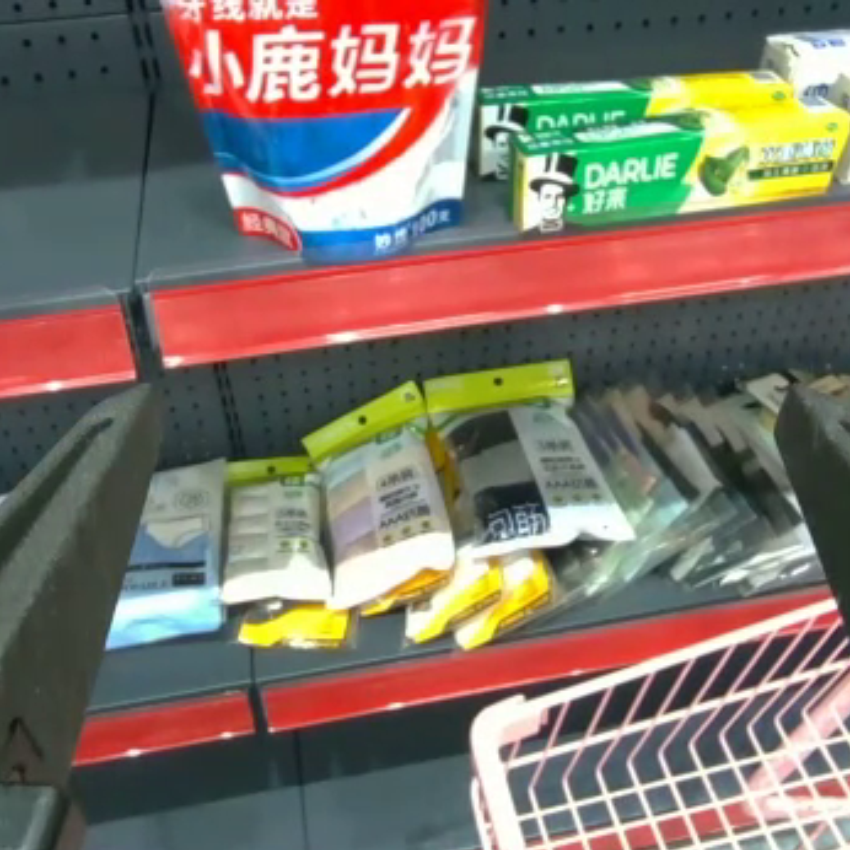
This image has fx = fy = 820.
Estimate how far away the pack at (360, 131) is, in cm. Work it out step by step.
Actual size ≈ 13.1 cm
Endpoints: (205, 131), (470, 131)
Size in pixels = 470 - 205 = 265 px
Distance = focal length × actual size / size in pixels = 820 × 13.1 / 265 = 40.5 cm
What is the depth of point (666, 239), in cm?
45.3
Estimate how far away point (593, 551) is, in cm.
76.4
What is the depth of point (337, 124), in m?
0.384
